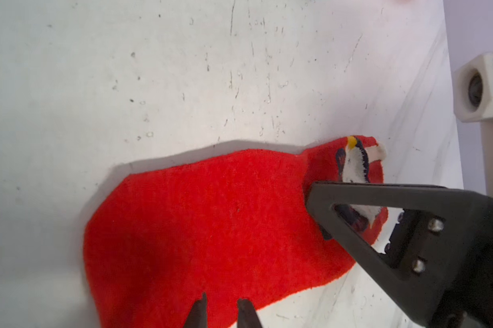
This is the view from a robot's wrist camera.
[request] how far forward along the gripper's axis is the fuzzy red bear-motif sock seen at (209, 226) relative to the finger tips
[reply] 40 millimeters.
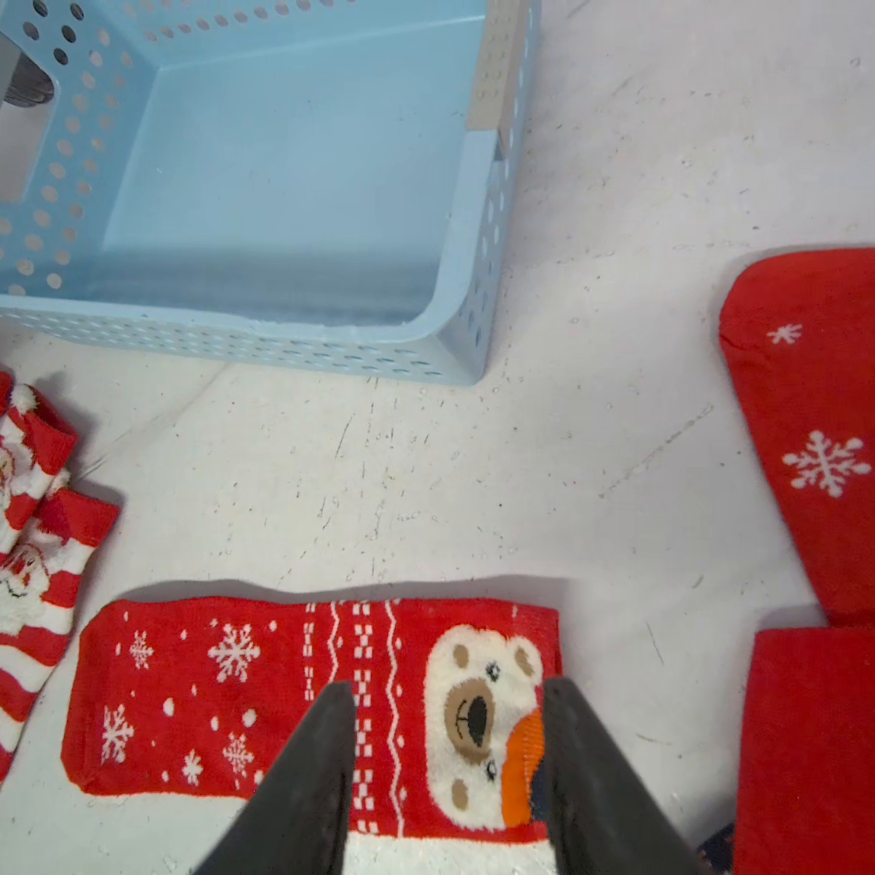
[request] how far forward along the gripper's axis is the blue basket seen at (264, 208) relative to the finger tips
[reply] 248 millimeters.
